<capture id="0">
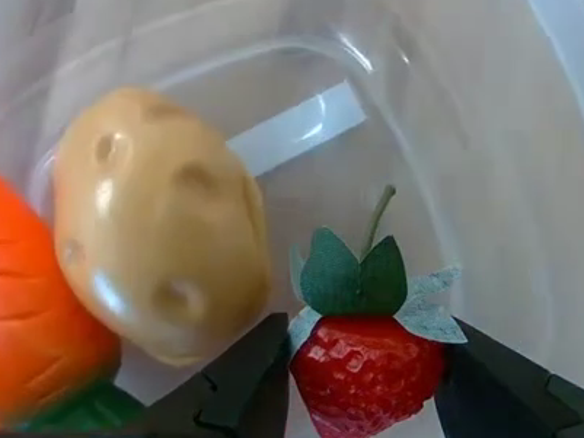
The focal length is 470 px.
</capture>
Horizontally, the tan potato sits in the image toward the left.
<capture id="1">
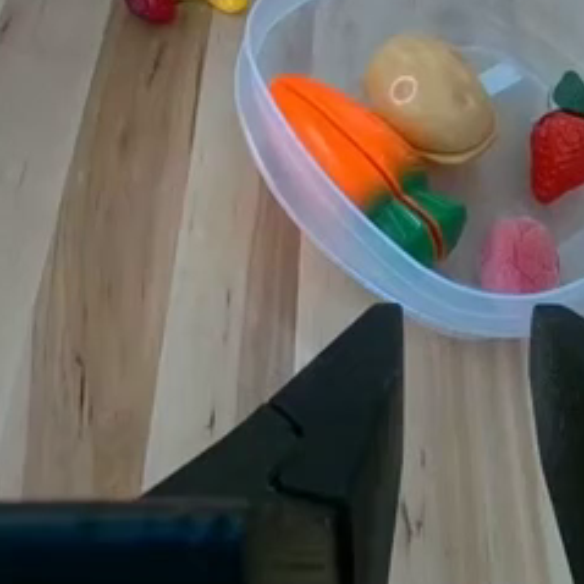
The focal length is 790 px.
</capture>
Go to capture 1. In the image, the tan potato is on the right.
